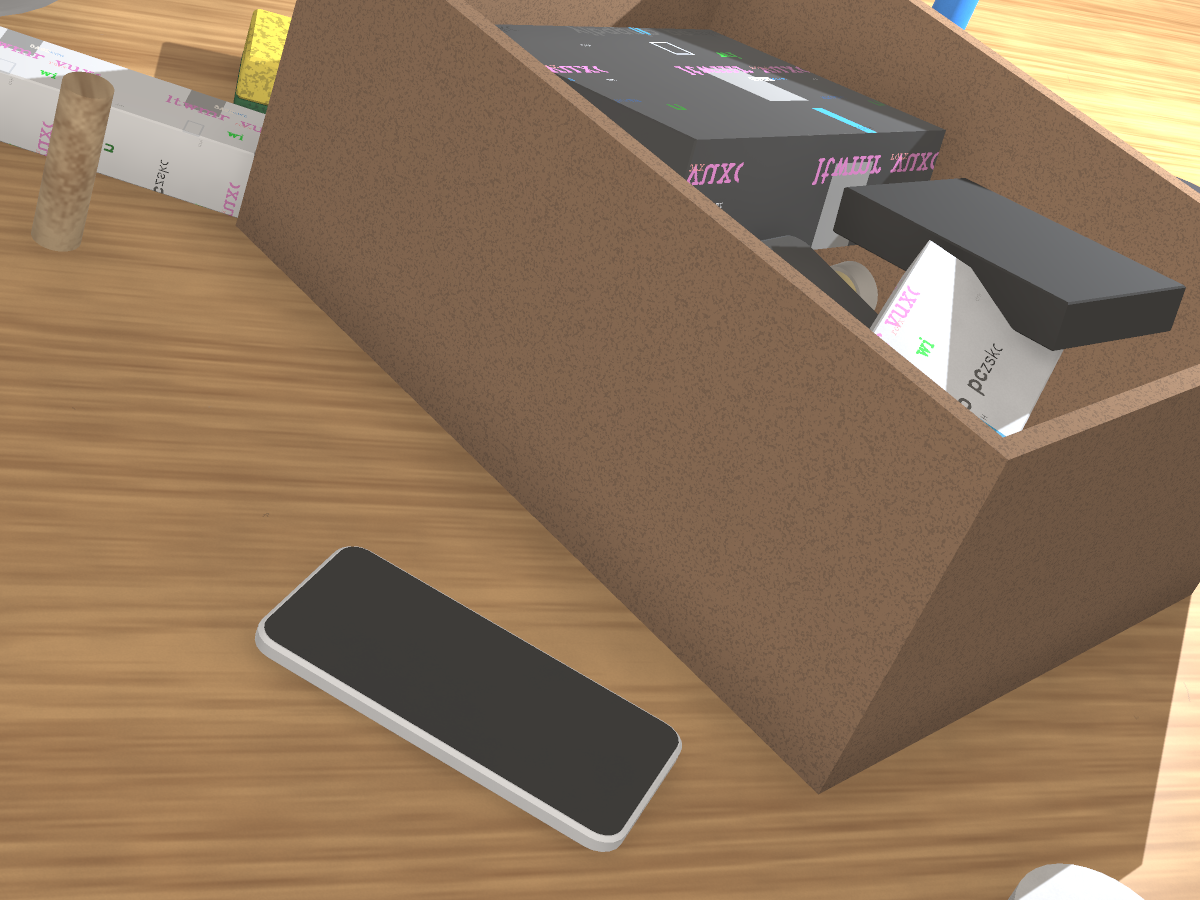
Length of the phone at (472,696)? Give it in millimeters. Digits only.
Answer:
156
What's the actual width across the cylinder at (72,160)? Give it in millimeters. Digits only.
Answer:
21
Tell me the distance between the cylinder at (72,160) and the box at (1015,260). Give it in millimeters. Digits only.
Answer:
411
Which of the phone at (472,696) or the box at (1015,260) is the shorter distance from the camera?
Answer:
phone
